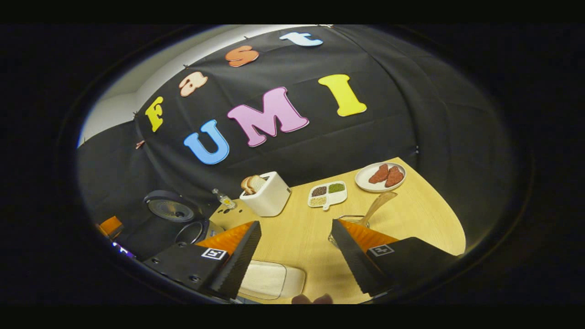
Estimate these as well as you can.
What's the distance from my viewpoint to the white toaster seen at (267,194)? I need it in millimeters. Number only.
541
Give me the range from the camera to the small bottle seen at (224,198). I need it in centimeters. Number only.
75.5
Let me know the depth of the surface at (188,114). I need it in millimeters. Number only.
593
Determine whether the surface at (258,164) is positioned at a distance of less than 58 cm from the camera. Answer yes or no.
no
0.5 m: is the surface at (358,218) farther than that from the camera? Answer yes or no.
no
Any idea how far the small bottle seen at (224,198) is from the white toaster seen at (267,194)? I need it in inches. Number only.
15.4
